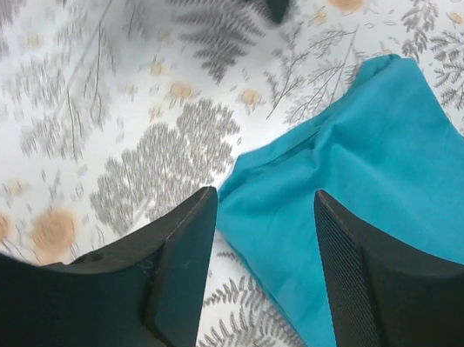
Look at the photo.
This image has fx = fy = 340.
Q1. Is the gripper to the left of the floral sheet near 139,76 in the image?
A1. Nope.

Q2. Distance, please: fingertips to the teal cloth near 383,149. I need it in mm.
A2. 166

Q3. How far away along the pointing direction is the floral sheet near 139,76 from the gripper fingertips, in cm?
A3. 14.6

